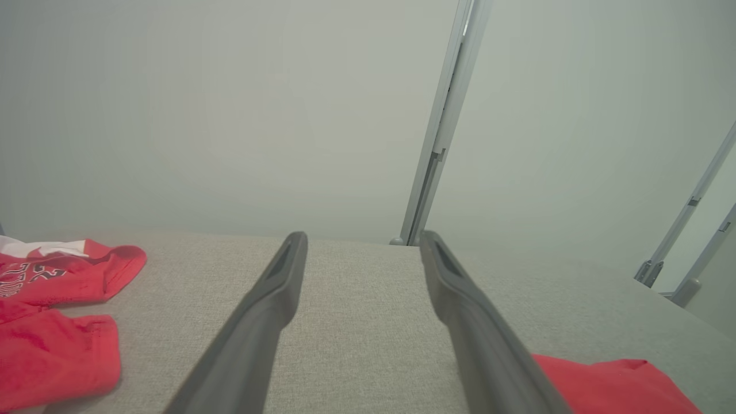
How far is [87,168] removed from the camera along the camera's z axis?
570mm

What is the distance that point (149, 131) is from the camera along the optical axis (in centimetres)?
56.9

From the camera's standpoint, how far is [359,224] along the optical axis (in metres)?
0.756

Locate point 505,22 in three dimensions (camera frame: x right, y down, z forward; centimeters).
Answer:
(30.4, -44.4, 62.0)

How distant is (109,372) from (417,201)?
67.3cm

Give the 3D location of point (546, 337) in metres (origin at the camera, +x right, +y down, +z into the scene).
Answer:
(0.201, 0.134, 0.317)

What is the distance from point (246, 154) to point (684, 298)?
1.457m

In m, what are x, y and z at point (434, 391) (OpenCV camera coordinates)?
(0.054, 0.144, 0.234)

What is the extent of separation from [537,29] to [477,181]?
375 mm

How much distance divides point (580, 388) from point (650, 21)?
0.957m

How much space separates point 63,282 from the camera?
0.248 meters

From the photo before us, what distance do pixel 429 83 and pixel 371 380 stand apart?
0.620 metres

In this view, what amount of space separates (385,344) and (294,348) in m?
0.085

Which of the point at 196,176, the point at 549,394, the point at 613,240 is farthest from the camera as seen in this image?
the point at 613,240

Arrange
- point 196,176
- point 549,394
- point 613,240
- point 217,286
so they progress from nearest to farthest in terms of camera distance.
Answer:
point 549,394, point 217,286, point 196,176, point 613,240

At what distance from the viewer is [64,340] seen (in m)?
0.197

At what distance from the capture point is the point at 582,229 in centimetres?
90.7

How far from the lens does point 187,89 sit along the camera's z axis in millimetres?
553

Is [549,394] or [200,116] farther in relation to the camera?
[200,116]

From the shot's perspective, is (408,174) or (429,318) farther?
(408,174)

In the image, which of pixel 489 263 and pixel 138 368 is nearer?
pixel 138 368

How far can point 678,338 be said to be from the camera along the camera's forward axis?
37.1cm

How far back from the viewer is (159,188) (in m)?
0.618
